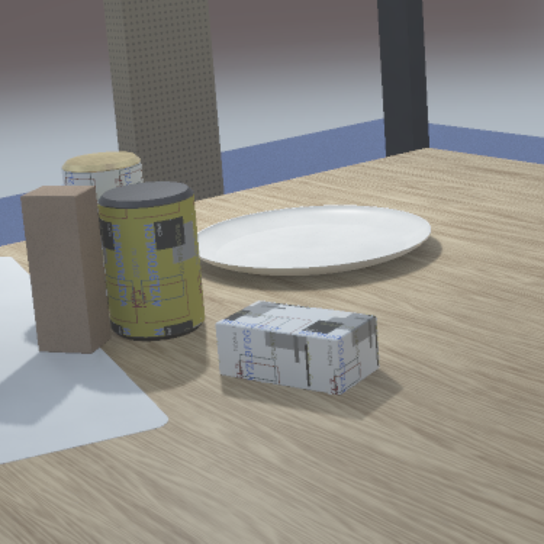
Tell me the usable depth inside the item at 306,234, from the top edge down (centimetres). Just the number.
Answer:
1.3
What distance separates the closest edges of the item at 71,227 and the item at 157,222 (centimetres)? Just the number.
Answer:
0.4
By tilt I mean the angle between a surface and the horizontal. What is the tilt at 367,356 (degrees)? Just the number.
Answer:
90
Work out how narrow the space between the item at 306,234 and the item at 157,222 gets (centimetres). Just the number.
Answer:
7.9
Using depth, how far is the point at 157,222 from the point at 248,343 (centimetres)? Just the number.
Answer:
13.3
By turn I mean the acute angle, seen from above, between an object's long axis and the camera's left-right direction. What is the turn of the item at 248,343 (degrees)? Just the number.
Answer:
33
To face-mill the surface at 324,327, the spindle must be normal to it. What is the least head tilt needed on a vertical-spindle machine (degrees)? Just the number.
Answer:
0
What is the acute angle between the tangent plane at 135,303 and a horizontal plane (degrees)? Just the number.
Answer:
90
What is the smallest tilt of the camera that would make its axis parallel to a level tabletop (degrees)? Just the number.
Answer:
16
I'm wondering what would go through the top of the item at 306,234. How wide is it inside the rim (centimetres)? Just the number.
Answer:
22.0
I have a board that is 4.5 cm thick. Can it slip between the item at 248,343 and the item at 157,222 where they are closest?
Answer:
yes
